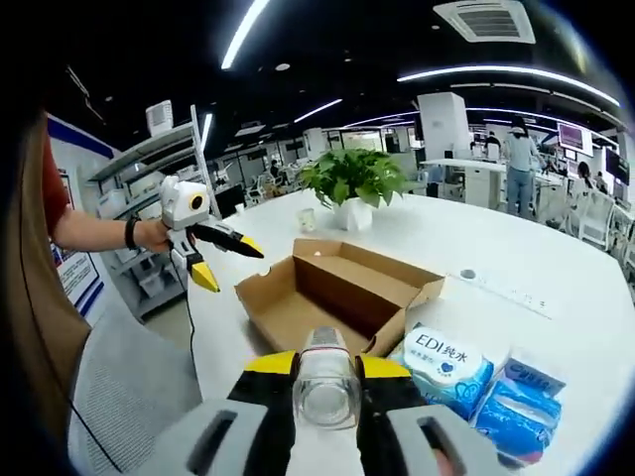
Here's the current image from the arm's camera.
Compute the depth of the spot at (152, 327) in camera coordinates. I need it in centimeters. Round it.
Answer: I'd say 157 cm.
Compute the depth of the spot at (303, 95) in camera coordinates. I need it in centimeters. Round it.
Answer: I'd say 373 cm.
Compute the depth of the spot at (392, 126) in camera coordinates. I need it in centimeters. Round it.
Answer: I'd say 529 cm.
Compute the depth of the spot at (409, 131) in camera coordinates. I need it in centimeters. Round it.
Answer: I'd say 507 cm.
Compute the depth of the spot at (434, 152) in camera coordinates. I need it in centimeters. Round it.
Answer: I'd say 426 cm.
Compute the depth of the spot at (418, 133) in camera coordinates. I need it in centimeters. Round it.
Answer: I'd say 474 cm.
